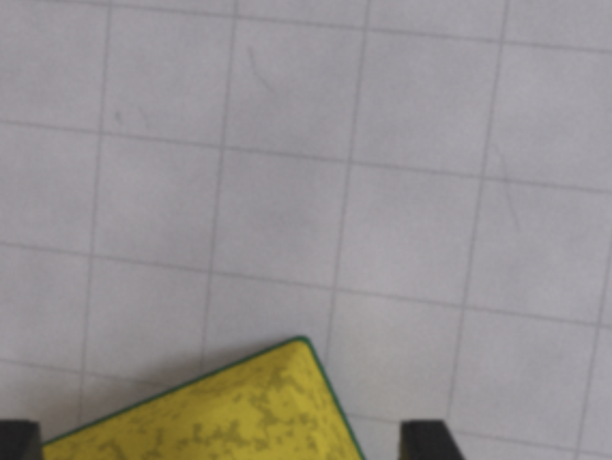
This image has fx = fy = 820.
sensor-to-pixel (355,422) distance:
238 mm
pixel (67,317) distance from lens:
244 mm
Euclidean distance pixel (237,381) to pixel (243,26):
96 mm
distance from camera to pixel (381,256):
230 mm
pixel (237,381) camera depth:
212 mm
